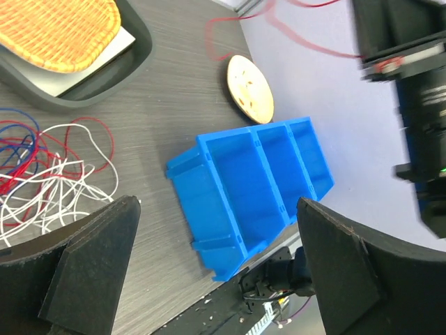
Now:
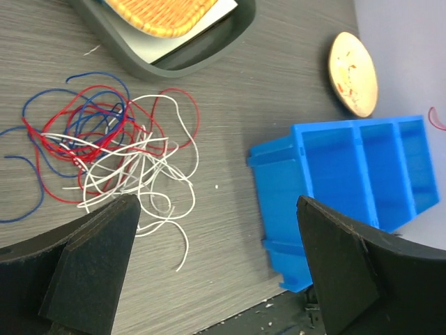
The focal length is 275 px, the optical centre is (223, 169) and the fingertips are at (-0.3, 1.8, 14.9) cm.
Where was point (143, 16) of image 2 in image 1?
[43, 55]
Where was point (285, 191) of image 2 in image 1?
[202, 194]
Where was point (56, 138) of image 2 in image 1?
out of view
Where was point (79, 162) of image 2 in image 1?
out of view
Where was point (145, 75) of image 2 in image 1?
[54, 108]
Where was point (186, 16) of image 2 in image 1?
[86, 52]
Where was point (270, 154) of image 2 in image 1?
[183, 164]
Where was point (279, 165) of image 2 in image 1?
[192, 172]
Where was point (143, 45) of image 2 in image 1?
[46, 81]
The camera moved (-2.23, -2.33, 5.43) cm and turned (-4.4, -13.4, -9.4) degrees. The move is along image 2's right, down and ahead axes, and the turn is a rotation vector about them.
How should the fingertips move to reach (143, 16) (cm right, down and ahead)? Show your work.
Match in image 1: (43, 55)
Lens distortion: small
Corrected for the turn = (43, 55) rotated by (4.4, 13.4, 9.4) degrees = (139, 22)
Shift in y = 22 − 16 = 6 px, too small to triangulate
Depth by eye ≈ 28.8 cm
Right of the camera ≈ -8.5 cm
Down from the camera ≈ -16.2 cm
From the fingertips = (right, down, depth) − fingertips = (-8.5, -16.2, 28.8) − (-0.3, 1.8, 14.9) = (-8.2, -18.0, 13.9) cm
Would closing now pinch that exact spot? no
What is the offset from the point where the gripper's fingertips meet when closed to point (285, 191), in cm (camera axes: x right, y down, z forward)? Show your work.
Match in image 1: (202, 194)
Lens distortion: small
Corrected for the turn = (202, 194) rotated by (4.4, 13.4, 9.4) degrees = (264, 174)
Shift in x = 264 − 285 = -21 px
Pixels from centre = 264 − 223 = 41 px
Depth = (focal length × move right − pixels from centre × move ahead) / shift = (275 × (-2.23) − 41 × 5.43) / (-21) = (-613.25 − 222.63) / (-21) = -835.88 / (-21) = 39.8 cm
Right of the camera = (x − centre x) × depth / focal length = (285 − 223) × 39.8 / 275 = 9.0 cm
Down from the camera = (y − centre y) × depth / focal length = (191 − 169) × 39.8 / 275 = 3.2 cm
From the fingertips = (right, down, depth) − fingertips = (9.0, 3.2, 39.8) − (-0.3, 1.8, 14.9) = (9.3, 1.4, 24.9) cm
Would closing now pinch that exact spot? no
